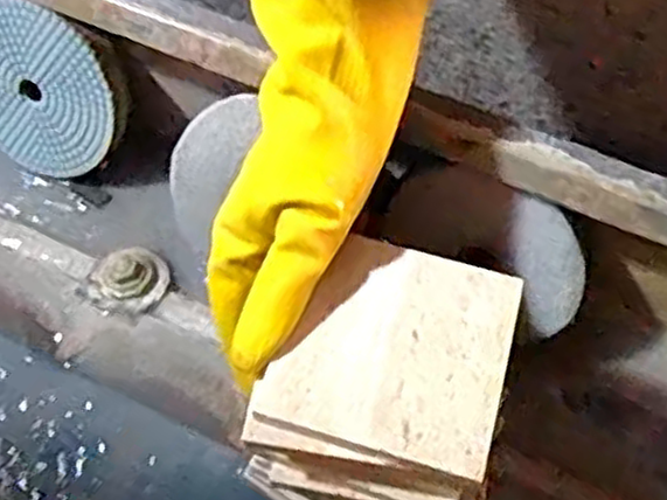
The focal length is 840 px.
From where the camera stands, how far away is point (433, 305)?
15.00 inches

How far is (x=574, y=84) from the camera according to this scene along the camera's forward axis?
1.693 ft

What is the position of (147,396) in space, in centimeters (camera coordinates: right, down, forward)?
(-10.3, 8.1, 47.6)

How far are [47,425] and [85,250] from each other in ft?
0.365

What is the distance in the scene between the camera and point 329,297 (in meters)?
0.380

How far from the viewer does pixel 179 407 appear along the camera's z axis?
474 millimetres

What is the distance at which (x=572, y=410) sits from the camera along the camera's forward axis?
48.0 centimetres

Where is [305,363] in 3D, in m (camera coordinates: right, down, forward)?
(-0.012, 0.048, 0.365)

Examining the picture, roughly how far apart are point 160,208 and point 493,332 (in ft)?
0.808

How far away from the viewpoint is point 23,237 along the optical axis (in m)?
0.527

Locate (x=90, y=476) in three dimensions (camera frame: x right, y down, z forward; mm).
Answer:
(-128, 118, 453)

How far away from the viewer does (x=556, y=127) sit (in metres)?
0.549

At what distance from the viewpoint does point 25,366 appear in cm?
47.8

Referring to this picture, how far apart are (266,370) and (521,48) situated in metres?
0.269

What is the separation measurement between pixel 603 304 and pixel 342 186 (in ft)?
0.657

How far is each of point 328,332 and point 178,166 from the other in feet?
0.553

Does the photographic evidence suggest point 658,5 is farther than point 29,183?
No

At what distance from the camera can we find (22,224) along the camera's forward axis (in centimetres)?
53.4

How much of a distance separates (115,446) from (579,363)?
26.3cm
